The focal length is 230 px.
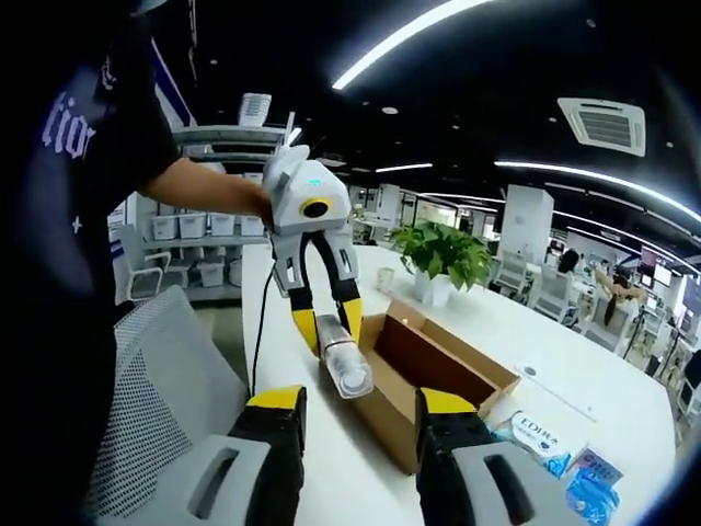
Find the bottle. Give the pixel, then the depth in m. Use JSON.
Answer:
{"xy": [344, 364], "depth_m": 0.162}

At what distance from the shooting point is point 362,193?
21.060 feet

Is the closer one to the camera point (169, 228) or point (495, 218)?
point (169, 228)

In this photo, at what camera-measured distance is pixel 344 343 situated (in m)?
0.186

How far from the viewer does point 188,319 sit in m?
0.239

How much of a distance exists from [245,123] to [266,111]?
24.1 centimetres

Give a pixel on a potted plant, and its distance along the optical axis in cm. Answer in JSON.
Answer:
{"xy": [444, 254], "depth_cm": 73.4}

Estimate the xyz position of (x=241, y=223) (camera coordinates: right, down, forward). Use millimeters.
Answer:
(-1200, -590, 2036)

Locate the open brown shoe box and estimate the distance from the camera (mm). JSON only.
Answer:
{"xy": [444, 378], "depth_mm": 357}

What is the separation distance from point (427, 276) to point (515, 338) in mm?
380

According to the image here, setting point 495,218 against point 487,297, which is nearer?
point 487,297

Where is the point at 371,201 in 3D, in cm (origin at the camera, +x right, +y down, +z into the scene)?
(29.6, -237.6, 650.0)

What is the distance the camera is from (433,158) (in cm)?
453.4

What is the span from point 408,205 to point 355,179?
171.5 cm

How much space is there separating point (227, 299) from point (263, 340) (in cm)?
217.8

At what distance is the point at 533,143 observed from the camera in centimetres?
232.2

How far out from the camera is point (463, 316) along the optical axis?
0.762m

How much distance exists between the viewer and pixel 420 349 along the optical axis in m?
0.410

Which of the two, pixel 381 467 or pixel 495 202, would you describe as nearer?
pixel 381 467

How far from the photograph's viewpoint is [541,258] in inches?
170.99
